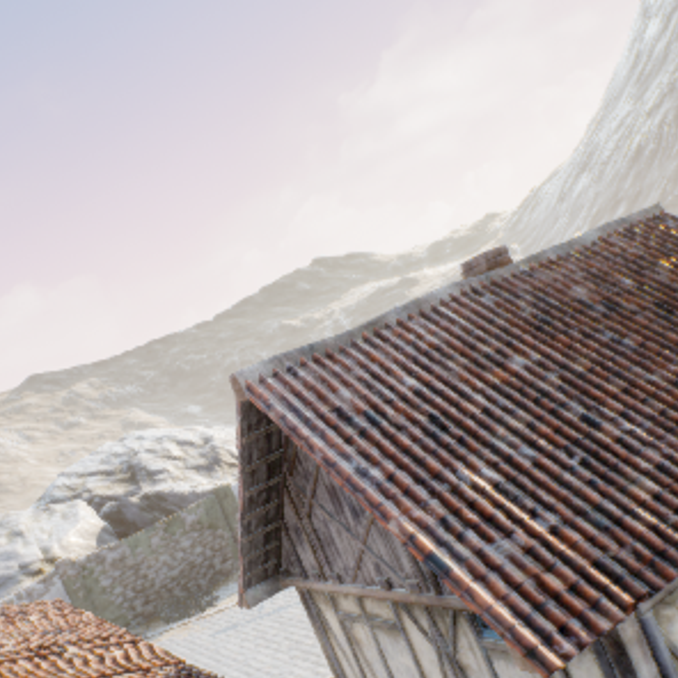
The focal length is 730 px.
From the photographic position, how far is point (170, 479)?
32998mm

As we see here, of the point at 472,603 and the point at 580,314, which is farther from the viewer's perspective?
the point at 580,314

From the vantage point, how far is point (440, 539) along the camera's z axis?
253 inches

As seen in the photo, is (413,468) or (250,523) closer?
(413,468)

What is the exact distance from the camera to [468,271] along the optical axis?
1121cm

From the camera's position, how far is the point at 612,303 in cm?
1001

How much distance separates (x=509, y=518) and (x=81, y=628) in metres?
8.37

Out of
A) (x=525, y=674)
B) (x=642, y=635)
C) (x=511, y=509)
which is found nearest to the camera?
(x=642, y=635)

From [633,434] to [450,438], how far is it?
6.08 feet

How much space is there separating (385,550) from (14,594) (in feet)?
62.3

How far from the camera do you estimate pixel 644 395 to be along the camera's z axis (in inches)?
332

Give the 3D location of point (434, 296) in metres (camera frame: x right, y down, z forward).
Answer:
(1.14, -0.48, 9.69)

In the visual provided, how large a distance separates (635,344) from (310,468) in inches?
162

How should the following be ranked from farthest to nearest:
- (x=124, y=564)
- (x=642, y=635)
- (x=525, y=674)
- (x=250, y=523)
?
(x=124, y=564) → (x=250, y=523) → (x=525, y=674) → (x=642, y=635)

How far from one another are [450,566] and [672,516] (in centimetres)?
218

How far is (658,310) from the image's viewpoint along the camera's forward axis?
32.3ft

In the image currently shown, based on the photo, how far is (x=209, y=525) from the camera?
26410 millimetres

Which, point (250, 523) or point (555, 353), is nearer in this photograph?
point (555, 353)

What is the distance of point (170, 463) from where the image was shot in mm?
34890

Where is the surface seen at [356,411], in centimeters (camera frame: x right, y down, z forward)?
(14, 80, 782)

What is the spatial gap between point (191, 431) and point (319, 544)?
31.7m

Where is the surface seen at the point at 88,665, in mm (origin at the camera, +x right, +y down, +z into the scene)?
(-3176, 4138, 8548)

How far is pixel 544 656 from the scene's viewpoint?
18.2ft
